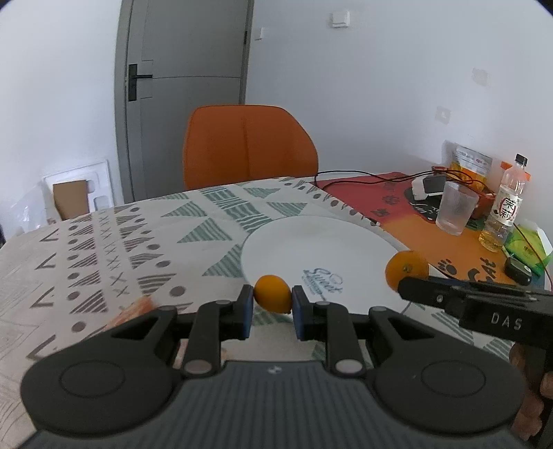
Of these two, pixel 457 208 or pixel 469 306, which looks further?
pixel 457 208

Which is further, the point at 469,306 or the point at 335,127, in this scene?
the point at 335,127

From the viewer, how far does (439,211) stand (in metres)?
0.487

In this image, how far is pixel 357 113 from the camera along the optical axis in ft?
3.115

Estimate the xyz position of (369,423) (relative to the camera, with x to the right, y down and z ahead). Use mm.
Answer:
(18, 38, 37)

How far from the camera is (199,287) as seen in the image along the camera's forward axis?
27.9 centimetres

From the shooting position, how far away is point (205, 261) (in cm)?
31.8

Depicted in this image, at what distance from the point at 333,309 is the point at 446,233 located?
0.509 m

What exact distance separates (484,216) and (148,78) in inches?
68.66

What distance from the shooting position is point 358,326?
92 millimetres

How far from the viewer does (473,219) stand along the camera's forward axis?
0.563 m

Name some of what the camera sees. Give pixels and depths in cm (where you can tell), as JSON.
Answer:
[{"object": "bottle", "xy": [505, 204]}, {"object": "small orange fruit", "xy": [272, 293], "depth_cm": 13.7}, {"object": "white plate", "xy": [311, 249], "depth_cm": 35.0}, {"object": "orange chair", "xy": [247, 145], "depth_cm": 81.2}, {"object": "glass", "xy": [455, 207]}, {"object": "patterned tablecloth", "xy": [121, 249], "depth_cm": 31.7}]

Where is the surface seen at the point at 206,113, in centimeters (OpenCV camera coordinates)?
(-20.6, -35.5, 70.1)

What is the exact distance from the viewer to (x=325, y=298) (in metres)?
0.280

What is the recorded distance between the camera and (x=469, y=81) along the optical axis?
0.526 metres

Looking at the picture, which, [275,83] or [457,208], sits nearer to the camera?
[457,208]

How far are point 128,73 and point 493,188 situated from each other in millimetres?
1795

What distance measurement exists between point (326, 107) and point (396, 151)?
1.381 feet
